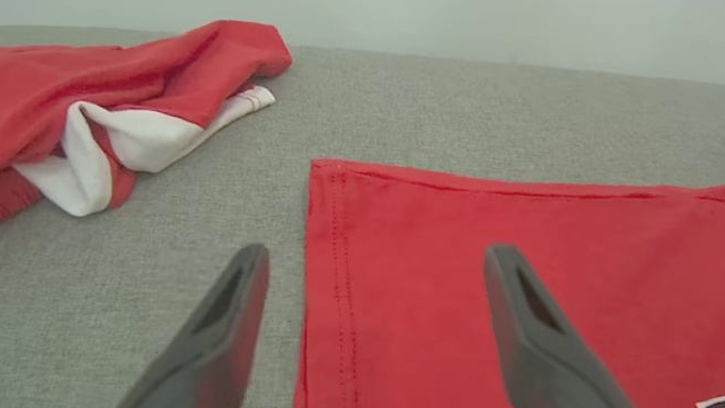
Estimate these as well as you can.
<question>How far is the jersey at (x=659, y=265) from where the picture was taken in cm? Roughly is fine.</question>
<answer>24 centimetres</answer>
<question>What's the distance from my viewpoint to the surface at (x=37, y=221) in cm? Roughly is fine.</question>
<answer>23 centimetres</answer>
<question>Quick one: depth of the surface at (x=214, y=172) in cm? Roughly is fine.</question>
<answer>26 centimetres</answer>
<question>Measure how far the surface at (x=331, y=234) and the jersey at (x=659, y=265) are from each other. In cm, please. Roughly is fine.</question>
<answer>15 centimetres</answer>
<question>Depth reading at the surface at (x=331, y=234) in cm? Roughly is fine.</question>
<answer>23 centimetres</answer>
<question>What's the camera depth reading for the surface at (x=222, y=97) in cm? Roughly is fine.</question>
<answer>29 centimetres</answer>
<question>Between the surface at (x=559, y=12) and the surface at (x=559, y=388), which is further from where the shot was taken?</question>
<answer>the surface at (x=559, y=12)</answer>
